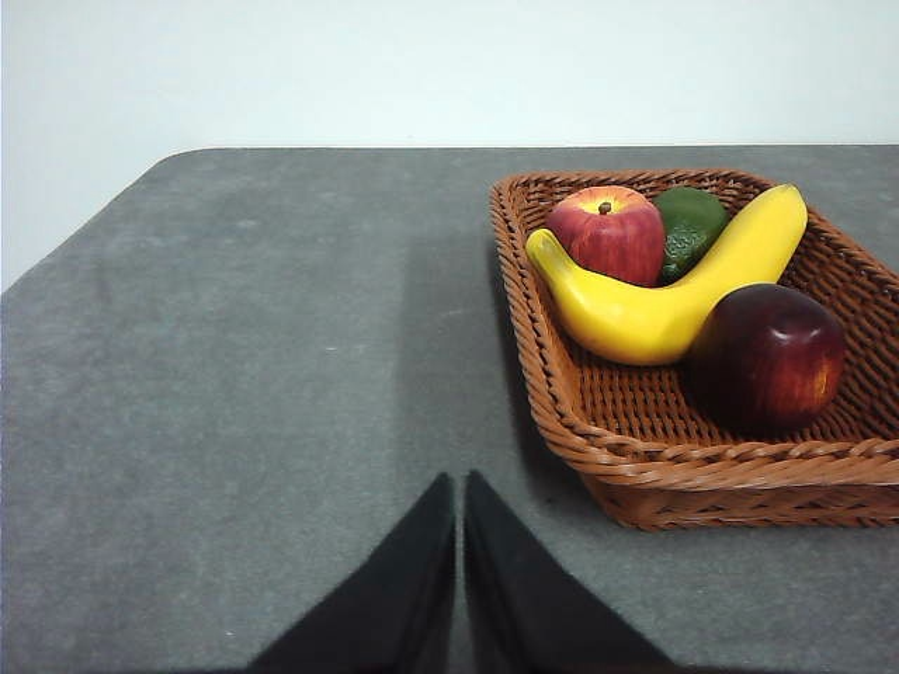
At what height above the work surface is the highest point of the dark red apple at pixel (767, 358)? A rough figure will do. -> 70 mm
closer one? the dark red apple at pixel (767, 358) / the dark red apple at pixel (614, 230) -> The dark red apple at pixel (767, 358)
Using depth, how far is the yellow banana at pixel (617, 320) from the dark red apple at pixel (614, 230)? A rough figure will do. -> 58 mm
